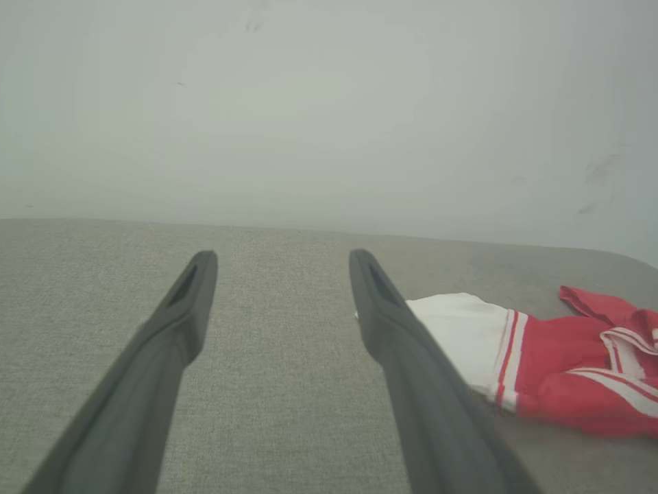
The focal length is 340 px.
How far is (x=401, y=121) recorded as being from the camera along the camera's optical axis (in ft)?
1.920

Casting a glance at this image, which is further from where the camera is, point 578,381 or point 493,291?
point 493,291

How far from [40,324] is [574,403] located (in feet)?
1.295

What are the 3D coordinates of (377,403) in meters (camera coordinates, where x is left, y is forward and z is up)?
(-0.034, 0.246, -0.111)

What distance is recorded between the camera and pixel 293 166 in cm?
58.4

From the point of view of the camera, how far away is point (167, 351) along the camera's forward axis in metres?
0.068

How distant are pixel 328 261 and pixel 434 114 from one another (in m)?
0.364

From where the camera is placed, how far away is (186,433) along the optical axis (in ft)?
0.655

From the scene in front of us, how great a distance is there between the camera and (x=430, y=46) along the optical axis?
536 millimetres

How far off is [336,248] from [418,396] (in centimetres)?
36.9

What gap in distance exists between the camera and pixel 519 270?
0.468 metres

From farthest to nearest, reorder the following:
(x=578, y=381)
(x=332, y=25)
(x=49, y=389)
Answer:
(x=332, y=25), (x=578, y=381), (x=49, y=389)

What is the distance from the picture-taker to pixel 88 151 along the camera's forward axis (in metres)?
0.499

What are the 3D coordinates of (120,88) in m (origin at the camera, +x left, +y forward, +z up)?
(0.315, 0.465, 0.241)

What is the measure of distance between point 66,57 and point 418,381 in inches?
24.31

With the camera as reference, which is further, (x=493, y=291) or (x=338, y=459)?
(x=493, y=291)

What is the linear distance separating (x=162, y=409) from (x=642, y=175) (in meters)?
1.012

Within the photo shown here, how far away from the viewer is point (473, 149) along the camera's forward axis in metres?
0.643

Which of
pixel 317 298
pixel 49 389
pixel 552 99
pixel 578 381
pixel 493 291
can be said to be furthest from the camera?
pixel 552 99

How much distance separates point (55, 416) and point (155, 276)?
150 mm

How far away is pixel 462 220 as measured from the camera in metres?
0.718

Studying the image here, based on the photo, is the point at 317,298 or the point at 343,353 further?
the point at 317,298

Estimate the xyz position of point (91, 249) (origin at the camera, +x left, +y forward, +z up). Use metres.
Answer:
(0.262, 0.343, -0.003)
